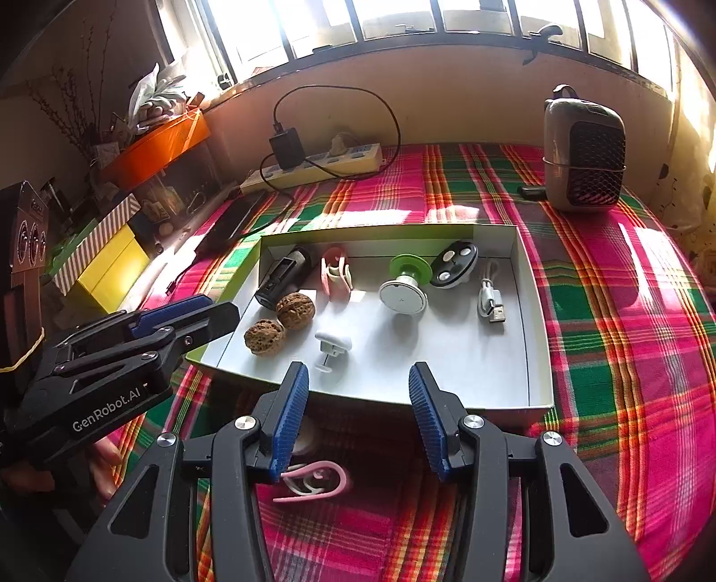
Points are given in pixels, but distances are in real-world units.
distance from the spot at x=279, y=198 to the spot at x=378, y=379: 0.354 meters.
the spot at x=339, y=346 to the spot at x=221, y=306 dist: 0.078 meters.
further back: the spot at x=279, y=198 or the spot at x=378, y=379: The spot at x=279, y=198.
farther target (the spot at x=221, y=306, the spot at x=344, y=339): The spot at x=344, y=339.
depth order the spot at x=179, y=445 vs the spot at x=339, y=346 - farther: The spot at x=339, y=346.
